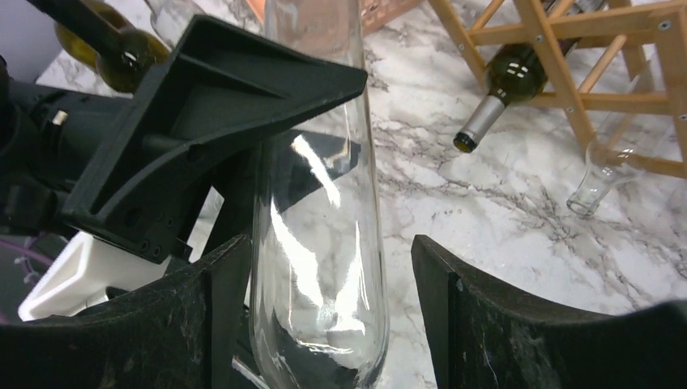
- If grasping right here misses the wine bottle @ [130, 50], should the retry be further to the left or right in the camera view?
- Left
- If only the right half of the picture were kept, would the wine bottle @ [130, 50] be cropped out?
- Yes
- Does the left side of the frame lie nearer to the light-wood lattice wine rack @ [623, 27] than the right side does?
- No
